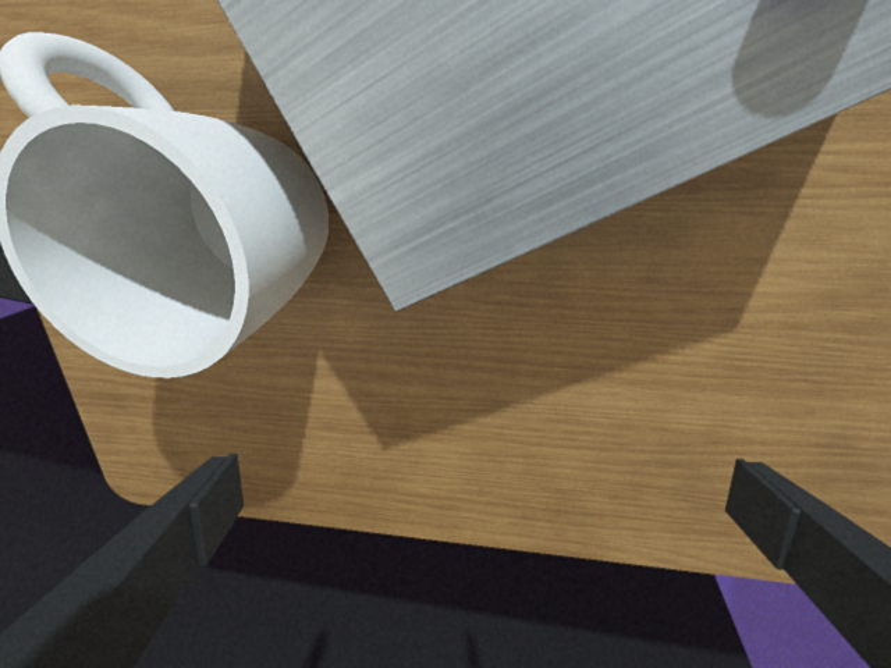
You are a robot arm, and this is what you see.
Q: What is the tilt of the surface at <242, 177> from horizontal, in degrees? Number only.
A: 89
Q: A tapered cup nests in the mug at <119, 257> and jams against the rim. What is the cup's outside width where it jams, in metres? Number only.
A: 0.067
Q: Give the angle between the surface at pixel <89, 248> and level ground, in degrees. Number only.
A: 88
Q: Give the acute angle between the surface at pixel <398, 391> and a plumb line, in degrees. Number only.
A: 90
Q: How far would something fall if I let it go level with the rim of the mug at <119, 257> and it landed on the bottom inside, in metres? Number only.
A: 0.068
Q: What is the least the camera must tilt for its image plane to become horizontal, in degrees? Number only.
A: 26
